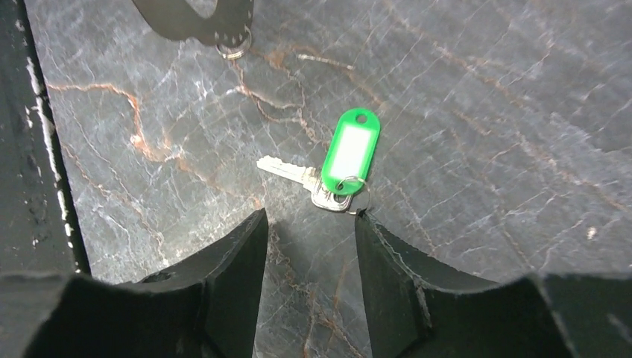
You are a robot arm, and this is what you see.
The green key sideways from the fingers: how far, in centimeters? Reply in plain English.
For the fingers to line up with the green key, the hand should shift 1.9 centimetres right.
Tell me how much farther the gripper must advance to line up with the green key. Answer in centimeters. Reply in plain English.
Along where the gripper points, the separation between its tips and the green key is 3.1 centimetres.
